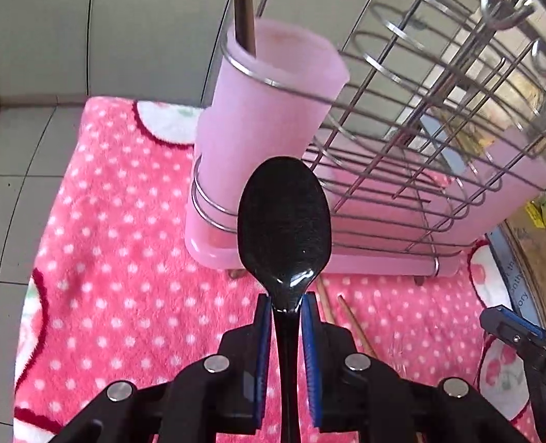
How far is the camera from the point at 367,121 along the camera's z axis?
1218mm

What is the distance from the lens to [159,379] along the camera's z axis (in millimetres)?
180

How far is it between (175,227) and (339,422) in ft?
0.686

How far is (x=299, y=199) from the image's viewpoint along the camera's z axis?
13.7 centimetres

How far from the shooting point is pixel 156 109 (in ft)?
0.988

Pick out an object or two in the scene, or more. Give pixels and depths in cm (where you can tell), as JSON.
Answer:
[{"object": "wire rack", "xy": [435, 141]}, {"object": "pink white-dotted fleece cloth", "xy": [120, 287], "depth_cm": 20.6}, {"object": "glossy black plastic spoon", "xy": [285, 224], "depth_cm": 13.7}, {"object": "pink plastic utensil cup", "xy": [270, 105], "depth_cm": 13.2}]

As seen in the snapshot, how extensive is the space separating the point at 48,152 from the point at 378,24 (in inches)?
43.38

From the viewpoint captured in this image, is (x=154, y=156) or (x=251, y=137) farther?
(x=154, y=156)

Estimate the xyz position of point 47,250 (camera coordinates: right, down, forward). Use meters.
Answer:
(-0.167, 0.021, 0.191)

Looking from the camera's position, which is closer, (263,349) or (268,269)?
(263,349)

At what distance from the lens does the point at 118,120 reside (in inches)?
10.72

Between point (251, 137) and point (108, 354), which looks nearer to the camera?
point (251, 137)

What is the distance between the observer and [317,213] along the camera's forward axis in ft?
0.448

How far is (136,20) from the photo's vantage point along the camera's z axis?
2.317ft

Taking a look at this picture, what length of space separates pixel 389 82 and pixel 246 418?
1.208 m

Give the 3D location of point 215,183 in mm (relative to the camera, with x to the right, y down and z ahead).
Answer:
(-34, -23, 187)

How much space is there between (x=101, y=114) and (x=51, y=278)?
169 mm

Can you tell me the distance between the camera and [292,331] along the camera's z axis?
0.117 meters
